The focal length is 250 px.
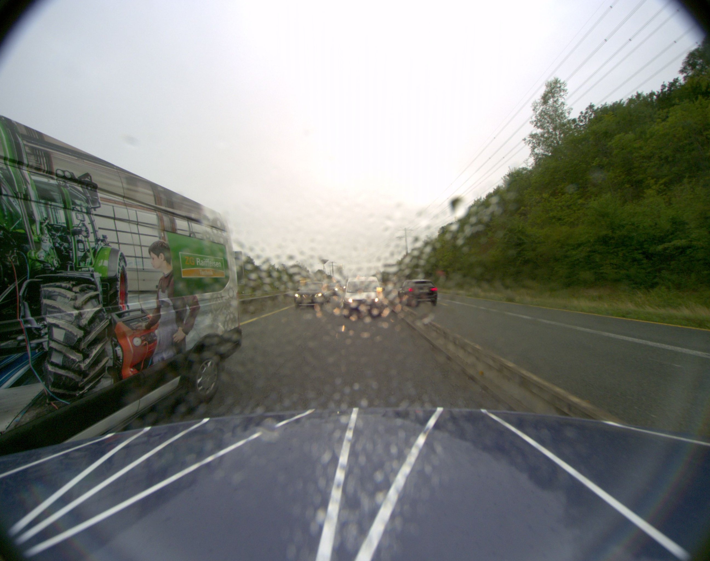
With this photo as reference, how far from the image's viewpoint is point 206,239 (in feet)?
11.5

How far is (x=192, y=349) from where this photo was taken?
3.00m

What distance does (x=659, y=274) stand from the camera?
11.2m

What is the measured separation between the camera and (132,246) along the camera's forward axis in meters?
2.34

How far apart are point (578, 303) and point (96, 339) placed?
1718cm

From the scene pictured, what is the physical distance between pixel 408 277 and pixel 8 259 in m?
69.2

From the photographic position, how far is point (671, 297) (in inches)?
362

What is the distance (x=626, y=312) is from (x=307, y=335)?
1181cm

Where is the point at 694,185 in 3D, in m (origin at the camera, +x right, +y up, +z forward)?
(18.19, 5.27, 13.42)

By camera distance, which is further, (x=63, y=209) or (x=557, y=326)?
(x=557, y=326)

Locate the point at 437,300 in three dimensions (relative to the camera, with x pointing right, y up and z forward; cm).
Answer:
(379, -80, 1160)

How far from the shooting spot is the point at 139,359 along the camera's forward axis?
90.3 inches

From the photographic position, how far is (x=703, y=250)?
30.7 ft

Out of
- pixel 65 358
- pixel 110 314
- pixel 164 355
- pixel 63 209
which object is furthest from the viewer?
pixel 164 355

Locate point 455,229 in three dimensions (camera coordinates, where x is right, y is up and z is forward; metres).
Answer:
(17.90, 9.58, 44.86)

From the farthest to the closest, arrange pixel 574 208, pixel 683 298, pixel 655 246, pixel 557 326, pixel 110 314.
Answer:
pixel 574 208 → pixel 655 246 → pixel 683 298 → pixel 557 326 → pixel 110 314

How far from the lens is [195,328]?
10.2 ft

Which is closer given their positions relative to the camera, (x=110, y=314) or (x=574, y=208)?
(x=110, y=314)

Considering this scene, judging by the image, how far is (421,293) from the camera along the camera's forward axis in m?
11.7

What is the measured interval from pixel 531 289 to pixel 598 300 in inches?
235

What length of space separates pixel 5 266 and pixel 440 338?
5.44 meters

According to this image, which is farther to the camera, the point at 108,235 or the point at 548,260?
the point at 548,260

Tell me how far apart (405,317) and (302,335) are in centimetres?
390
